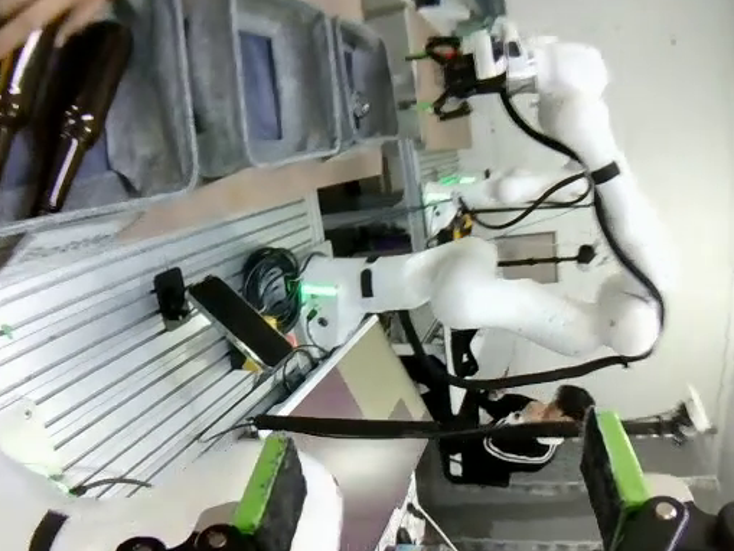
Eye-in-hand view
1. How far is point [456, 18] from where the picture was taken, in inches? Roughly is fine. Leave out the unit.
99
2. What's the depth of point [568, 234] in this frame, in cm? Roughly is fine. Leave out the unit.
281
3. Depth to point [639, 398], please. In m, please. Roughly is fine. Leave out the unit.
3.48
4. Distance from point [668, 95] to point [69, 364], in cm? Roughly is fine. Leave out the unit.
362
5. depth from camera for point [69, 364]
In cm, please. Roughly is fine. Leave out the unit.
55
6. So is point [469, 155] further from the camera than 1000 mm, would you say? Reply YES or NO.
YES
